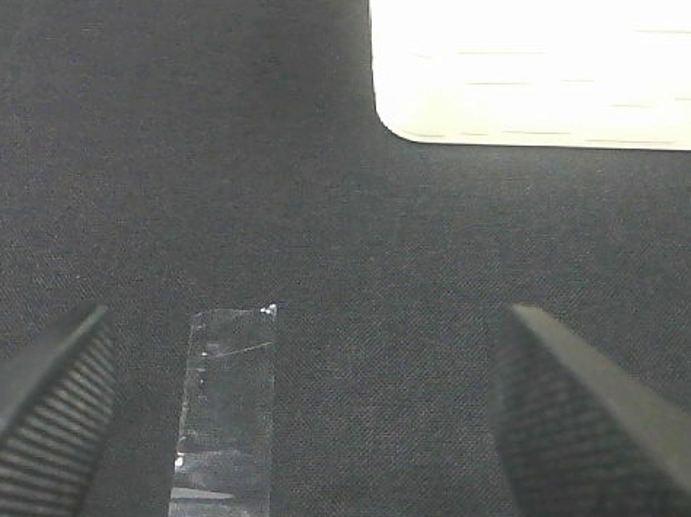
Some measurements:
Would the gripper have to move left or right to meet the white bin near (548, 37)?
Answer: Right, I think.
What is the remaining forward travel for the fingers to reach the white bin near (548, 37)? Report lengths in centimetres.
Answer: 25.1 centimetres more.
